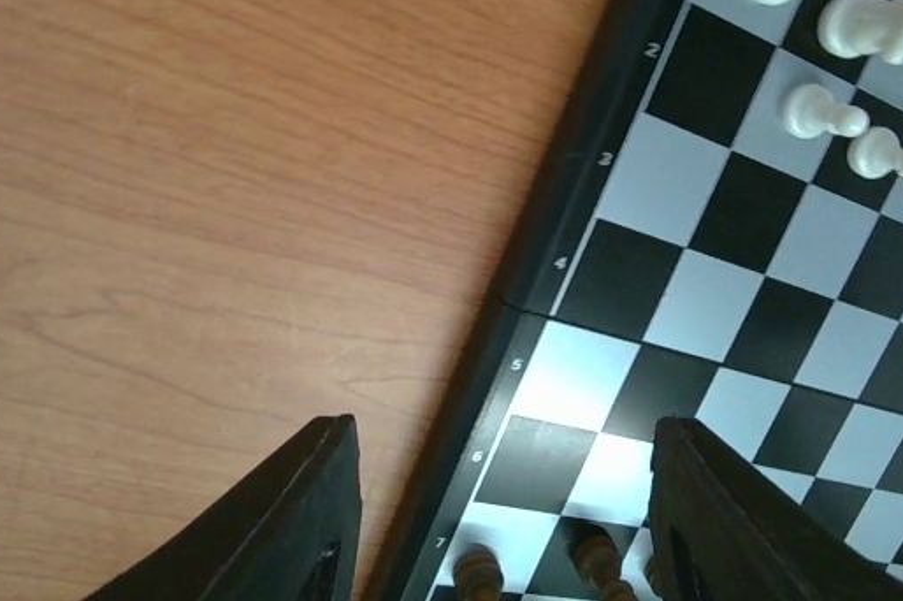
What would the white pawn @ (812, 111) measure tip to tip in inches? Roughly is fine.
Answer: I'd guess 1 in.
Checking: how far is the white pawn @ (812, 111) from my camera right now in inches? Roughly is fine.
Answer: 8 in from the camera.
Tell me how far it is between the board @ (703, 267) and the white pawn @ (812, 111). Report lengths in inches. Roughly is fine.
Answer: That's roughly 2 in.
